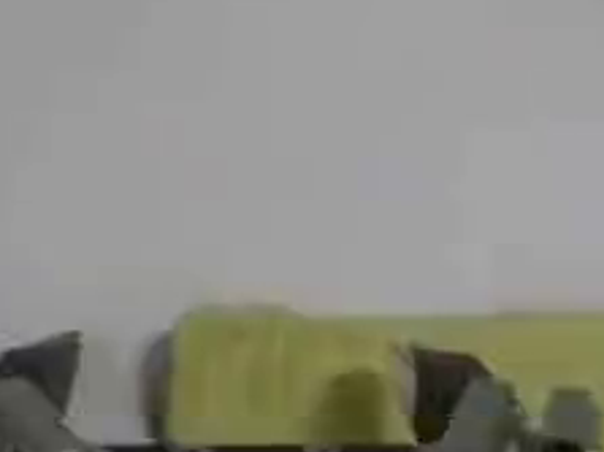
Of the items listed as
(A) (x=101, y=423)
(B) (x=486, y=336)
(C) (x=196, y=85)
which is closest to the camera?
(A) (x=101, y=423)

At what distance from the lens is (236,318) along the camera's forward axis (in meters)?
0.244

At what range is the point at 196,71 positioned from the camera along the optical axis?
0.330m

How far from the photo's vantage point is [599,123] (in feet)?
1.200

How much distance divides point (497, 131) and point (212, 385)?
0.555ft

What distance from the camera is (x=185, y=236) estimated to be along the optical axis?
267 mm

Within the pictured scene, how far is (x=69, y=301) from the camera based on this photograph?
0.239 m

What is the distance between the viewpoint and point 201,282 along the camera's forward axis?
255 mm

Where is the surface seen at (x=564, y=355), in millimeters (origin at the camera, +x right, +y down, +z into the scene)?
(72, 36, 266)

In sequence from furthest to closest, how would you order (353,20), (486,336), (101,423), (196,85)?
(353,20) > (196,85) > (486,336) > (101,423)

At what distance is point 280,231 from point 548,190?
104 mm

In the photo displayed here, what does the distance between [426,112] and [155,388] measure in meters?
0.168

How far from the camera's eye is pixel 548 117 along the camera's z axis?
14.22 inches

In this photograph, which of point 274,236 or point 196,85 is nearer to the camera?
point 274,236

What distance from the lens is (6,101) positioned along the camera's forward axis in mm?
292

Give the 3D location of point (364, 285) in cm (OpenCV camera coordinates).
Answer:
(1.7, 1.7, 27.0)

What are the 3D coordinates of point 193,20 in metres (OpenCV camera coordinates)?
(-0.044, -0.084, 0.356)

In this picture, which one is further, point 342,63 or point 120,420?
point 342,63

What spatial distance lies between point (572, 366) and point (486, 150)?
9.7cm

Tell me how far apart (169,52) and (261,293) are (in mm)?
122

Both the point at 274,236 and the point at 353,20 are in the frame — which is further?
the point at 353,20

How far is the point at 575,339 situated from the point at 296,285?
8.1cm

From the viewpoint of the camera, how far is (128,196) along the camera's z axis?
274 millimetres
